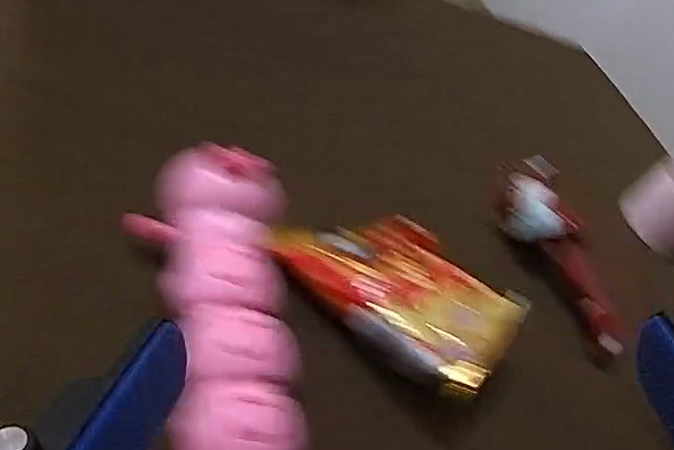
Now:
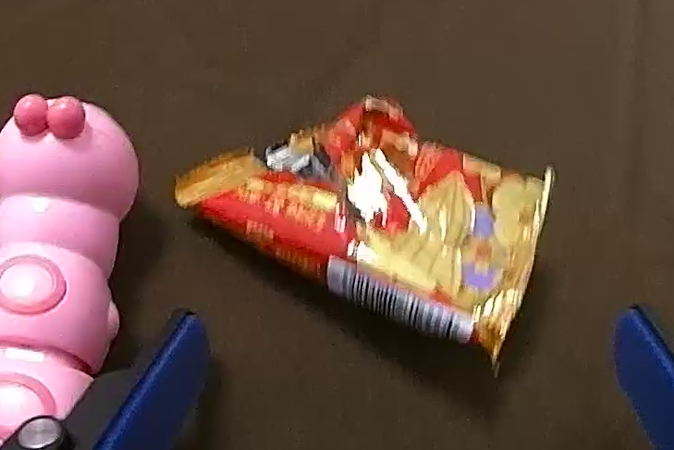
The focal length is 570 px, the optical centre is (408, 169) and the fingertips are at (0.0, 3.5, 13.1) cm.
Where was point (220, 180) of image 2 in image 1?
[291, 243]
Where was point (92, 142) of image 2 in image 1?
[260, 180]
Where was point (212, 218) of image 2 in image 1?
[285, 261]
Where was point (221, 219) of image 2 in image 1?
[291, 264]
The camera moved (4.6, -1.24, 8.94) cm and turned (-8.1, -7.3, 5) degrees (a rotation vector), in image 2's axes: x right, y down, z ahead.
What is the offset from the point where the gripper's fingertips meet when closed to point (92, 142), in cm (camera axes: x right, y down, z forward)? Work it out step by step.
Same point in image 1: (260, 180)
Lens distortion: too large to triangulate
Depth ~ 11.4 cm
Right of the camera ~ -7.1 cm
Down from the camera ~ -0.6 cm
Offset = (right, down, depth) - fingertips = (-7.1, -0.6, 11.4) - (0.0, 3.5, 13.1) = (-7.1, -4.1, -1.7) cm
If I closed now, would that point be between the fingertips? no
